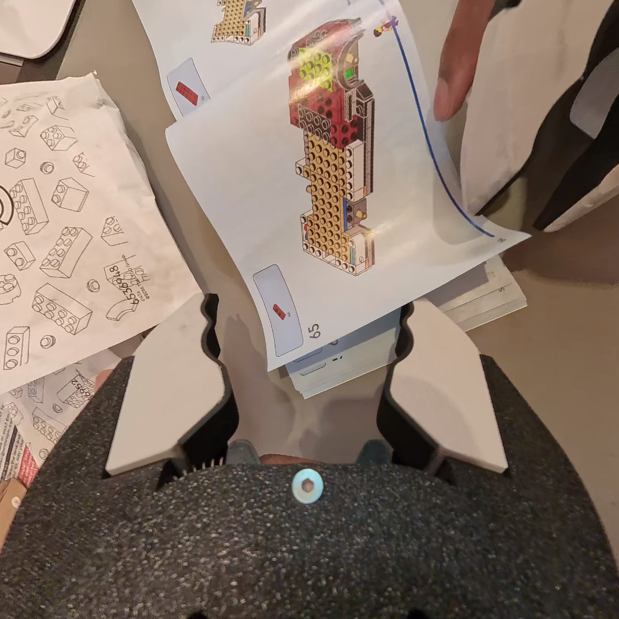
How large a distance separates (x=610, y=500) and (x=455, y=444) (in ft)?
0.420

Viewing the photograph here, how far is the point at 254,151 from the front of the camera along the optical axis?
13.7 cm

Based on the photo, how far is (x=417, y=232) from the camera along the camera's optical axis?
0.139 m

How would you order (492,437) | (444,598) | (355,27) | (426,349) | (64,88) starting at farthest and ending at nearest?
1. (64,88)
2. (355,27)
3. (426,349)
4. (492,437)
5. (444,598)

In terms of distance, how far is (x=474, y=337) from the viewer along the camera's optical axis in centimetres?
13.5

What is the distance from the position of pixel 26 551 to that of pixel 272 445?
0.394ft

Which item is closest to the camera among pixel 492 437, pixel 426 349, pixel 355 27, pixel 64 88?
pixel 492 437

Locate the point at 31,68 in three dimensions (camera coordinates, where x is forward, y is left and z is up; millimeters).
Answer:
(230, 246, 213)

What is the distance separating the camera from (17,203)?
14.5cm

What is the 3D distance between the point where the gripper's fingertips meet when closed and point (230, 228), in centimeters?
5.8

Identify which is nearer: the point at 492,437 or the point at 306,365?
the point at 492,437

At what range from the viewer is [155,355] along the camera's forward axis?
0.085 meters

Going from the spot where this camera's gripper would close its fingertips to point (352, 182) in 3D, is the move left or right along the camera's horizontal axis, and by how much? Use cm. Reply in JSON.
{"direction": "right", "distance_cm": 2.3}

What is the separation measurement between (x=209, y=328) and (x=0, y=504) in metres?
0.254

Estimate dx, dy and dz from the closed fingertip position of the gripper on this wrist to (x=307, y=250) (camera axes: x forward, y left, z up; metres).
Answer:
(0.004, 0.000, 0.024)

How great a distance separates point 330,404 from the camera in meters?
0.149

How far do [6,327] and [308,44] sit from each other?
0.213m

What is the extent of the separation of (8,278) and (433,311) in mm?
217

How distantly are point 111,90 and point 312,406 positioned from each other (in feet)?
0.933

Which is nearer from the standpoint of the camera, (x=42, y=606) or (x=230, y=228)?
(x=42, y=606)

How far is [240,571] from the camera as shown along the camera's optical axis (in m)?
0.040

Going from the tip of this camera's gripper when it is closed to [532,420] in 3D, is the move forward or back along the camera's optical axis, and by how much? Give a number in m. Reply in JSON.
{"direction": "back", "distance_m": 0.078}

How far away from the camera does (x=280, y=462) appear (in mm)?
153

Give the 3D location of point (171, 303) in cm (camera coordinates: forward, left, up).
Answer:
(15.4, 8.2, 0.3)

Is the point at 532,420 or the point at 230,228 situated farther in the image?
the point at 230,228

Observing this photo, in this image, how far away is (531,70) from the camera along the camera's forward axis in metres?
0.073

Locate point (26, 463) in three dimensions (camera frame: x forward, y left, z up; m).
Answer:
(0.194, 0.212, -0.115)
